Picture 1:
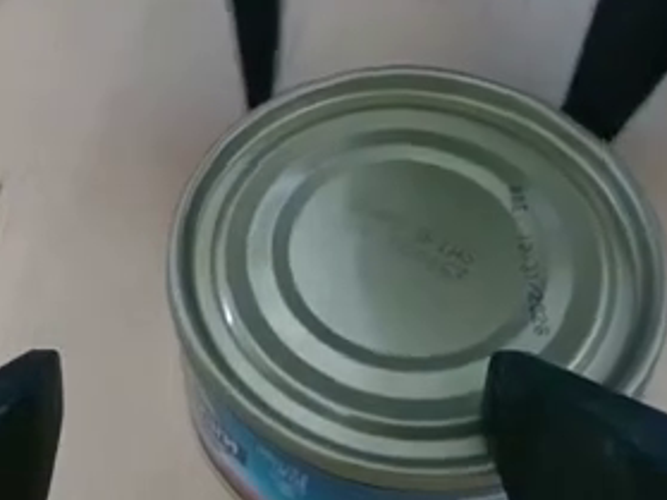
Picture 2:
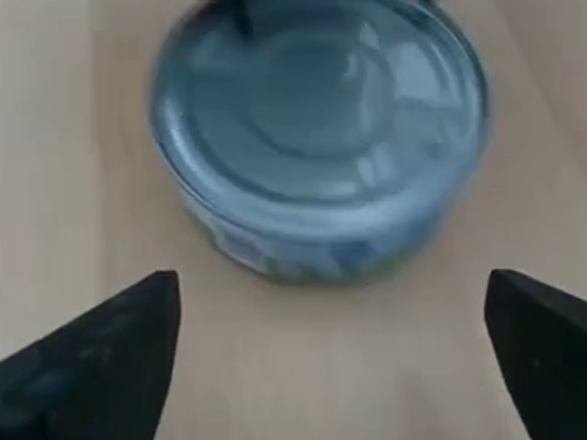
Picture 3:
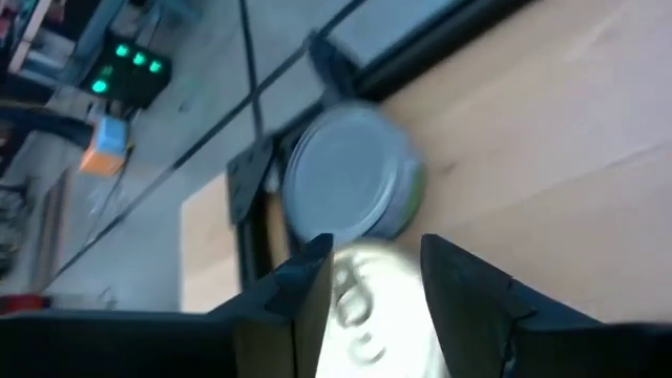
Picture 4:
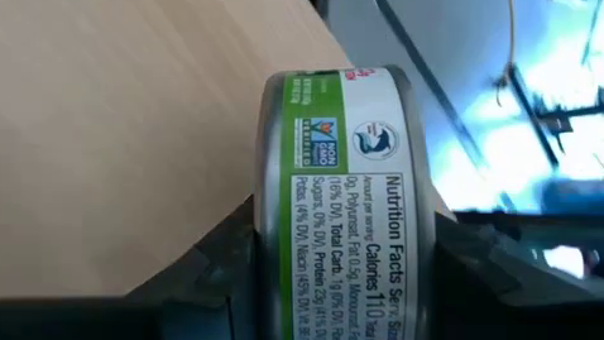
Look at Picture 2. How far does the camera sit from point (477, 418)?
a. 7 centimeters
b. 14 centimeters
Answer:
b
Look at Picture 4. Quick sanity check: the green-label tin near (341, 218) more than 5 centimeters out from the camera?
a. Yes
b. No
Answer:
a
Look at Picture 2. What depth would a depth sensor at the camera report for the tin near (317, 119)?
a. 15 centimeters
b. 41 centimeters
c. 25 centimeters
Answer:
a
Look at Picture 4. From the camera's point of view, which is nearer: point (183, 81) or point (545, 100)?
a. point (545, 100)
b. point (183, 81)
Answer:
b
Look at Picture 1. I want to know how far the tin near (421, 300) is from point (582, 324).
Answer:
2 centimeters
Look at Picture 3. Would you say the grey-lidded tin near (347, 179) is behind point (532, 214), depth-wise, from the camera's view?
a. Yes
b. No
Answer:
a
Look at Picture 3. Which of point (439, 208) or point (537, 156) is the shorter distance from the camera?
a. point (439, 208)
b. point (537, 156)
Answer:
b
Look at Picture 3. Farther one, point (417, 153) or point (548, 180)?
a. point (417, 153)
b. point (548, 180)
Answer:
a
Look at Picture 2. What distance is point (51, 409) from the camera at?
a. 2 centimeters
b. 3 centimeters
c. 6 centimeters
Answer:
c
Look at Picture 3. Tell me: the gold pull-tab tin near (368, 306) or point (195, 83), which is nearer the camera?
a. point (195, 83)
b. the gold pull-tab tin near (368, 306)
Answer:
b
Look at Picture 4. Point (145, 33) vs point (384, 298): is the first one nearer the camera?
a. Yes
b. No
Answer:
b
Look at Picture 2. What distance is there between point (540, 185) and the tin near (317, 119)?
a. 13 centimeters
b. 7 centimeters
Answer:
b
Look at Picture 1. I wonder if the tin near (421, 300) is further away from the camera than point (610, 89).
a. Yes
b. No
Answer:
b
